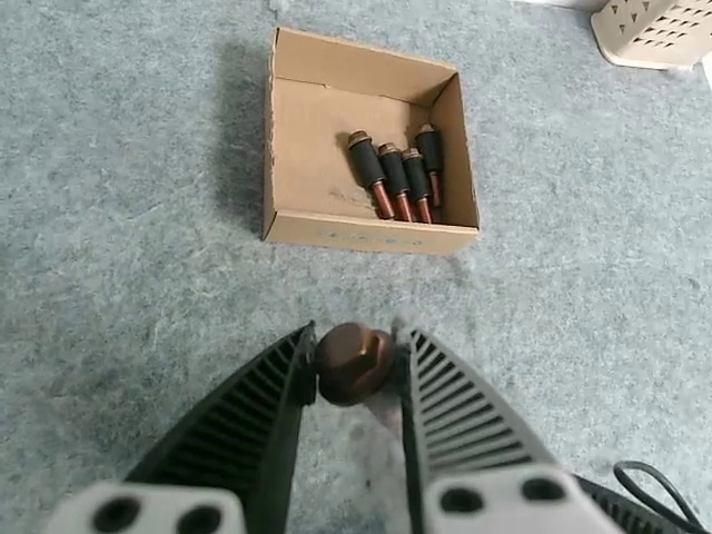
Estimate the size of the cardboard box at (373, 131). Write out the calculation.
True size: about 16.0 cm
Opposite edges: (368, 251), (378, 48)
Size in the image = sqrt((378 - 368)^2 + (251 - 48)^2) = 203 px
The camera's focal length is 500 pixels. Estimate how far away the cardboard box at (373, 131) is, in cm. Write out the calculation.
Depth = focal length * true size / size in the image = 500 * 16.0 / 203 = 39.4 cm
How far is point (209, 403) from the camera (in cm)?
10.1
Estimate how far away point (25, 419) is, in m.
0.285
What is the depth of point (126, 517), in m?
0.072
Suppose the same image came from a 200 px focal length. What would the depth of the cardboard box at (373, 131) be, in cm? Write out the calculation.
Depth = focal length * true size / size in the image = 200 * 16.0 / 203 = 15.8 cm
